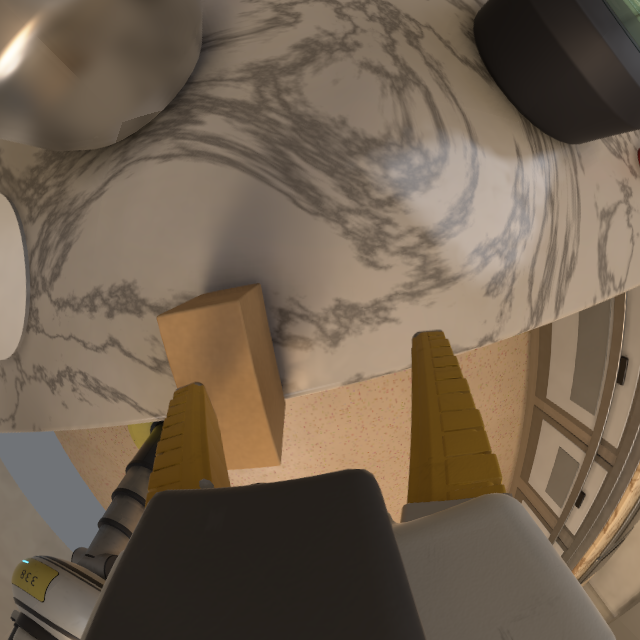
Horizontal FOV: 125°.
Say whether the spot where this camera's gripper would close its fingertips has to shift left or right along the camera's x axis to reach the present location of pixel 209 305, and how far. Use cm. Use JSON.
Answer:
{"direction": "left", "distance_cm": 6.3}

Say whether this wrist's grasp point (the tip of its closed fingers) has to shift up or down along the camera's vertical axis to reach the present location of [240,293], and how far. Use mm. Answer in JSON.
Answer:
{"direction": "up", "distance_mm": 54}

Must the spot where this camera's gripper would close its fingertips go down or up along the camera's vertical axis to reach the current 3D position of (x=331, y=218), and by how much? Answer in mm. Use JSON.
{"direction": "up", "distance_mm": 129}

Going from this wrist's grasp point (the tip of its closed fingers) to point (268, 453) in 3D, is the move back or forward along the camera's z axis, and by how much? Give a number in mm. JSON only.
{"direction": "forward", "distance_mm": 35}

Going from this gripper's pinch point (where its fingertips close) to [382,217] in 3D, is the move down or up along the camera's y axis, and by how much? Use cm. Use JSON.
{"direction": "up", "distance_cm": 13.2}

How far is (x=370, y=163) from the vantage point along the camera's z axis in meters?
0.250

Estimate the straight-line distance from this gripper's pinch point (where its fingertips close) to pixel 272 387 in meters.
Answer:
0.083

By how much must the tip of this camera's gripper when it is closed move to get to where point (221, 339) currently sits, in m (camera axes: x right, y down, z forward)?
(-0.057, -0.022, 0.012)

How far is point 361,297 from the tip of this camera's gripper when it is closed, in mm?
135

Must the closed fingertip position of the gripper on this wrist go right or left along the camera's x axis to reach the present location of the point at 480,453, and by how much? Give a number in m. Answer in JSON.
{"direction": "right", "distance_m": 0.047}

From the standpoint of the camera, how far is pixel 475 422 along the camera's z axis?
0.242 ft

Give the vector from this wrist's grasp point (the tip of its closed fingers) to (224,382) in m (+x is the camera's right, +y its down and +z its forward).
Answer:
(-0.058, 0.007, 0.019)

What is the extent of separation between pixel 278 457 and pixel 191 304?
0.130 metres

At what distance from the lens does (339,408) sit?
131.3cm

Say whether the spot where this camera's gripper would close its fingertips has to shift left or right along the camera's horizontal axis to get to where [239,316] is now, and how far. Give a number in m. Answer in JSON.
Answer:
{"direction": "left", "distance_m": 0.044}

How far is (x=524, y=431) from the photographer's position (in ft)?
4.699

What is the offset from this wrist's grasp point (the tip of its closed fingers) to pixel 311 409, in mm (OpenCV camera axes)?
(-33, 377, 1139)

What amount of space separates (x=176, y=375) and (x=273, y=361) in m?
0.103

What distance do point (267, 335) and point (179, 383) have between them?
3.82 inches

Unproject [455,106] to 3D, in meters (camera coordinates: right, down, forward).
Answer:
(0.148, -0.234, 0.237)
